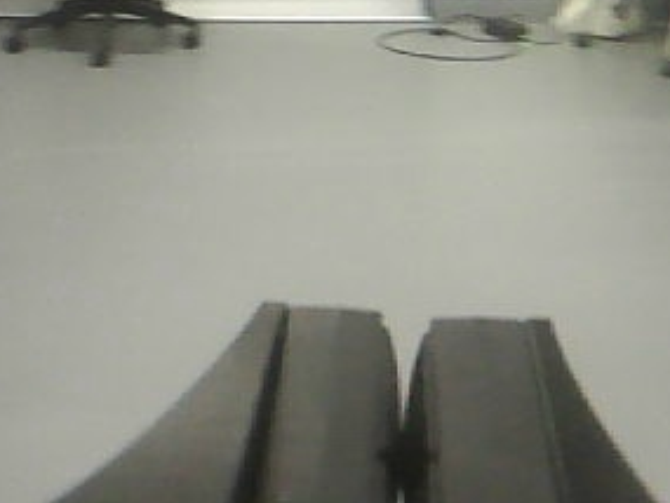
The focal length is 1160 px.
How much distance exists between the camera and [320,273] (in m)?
2.33

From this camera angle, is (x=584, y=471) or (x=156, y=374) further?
(x=156, y=374)

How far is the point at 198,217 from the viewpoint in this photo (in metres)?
2.58

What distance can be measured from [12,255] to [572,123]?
5.113 feet

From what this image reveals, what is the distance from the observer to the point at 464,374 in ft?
0.34

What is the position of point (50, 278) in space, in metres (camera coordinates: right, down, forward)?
(-0.550, 0.049, 2.296)

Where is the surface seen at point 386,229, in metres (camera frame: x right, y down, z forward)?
(0.112, -0.048, 2.522)

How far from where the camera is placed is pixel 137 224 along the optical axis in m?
2.55

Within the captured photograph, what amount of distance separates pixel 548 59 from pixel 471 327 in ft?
12.22

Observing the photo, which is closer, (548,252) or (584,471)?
(584,471)

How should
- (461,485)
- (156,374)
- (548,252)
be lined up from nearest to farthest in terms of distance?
1. (461,485)
2. (156,374)
3. (548,252)

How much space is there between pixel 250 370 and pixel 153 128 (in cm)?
309.1

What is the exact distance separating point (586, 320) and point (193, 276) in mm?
757

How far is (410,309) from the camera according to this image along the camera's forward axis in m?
2.24

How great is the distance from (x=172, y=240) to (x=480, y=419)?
7.858 ft

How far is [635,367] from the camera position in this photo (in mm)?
1968

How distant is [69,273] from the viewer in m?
2.32

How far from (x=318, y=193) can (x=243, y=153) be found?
0.33 metres

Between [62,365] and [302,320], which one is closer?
[302,320]

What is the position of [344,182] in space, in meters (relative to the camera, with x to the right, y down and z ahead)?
(0.022, -0.166, 2.778)

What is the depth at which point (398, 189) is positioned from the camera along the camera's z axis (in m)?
2.75

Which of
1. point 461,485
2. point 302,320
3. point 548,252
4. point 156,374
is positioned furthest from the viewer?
point 548,252

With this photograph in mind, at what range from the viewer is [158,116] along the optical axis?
126.77 inches
